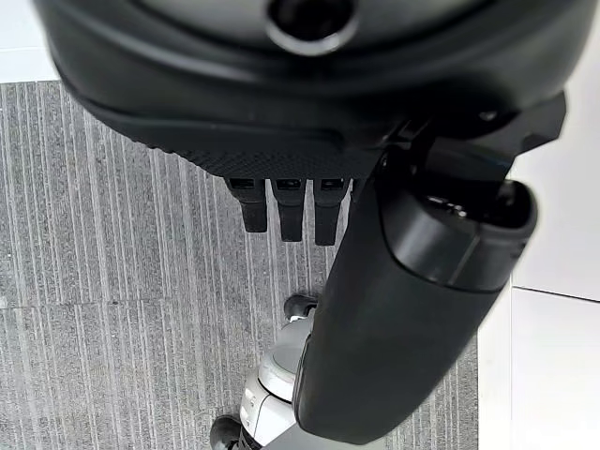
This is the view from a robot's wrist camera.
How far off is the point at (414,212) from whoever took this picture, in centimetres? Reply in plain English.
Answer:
The z-distance from the camera to the point at (414,212) is 6.4cm.
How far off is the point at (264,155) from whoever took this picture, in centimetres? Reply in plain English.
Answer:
The z-distance from the camera to the point at (264,155) is 7.2cm.
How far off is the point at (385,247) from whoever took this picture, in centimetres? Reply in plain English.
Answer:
The z-distance from the camera to the point at (385,247) is 7.0cm.
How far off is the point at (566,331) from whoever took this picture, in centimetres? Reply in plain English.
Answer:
The z-distance from the camera to the point at (566,331) is 40.6cm.
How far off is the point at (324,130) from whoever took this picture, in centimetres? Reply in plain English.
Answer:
The z-distance from the camera to the point at (324,130) is 6.0cm.
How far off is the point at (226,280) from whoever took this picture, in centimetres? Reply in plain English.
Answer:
The z-distance from the camera to the point at (226,280) is 55.0cm.
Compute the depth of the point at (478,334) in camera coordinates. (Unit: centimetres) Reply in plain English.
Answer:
The depth of the point at (478,334) is 59.5cm.
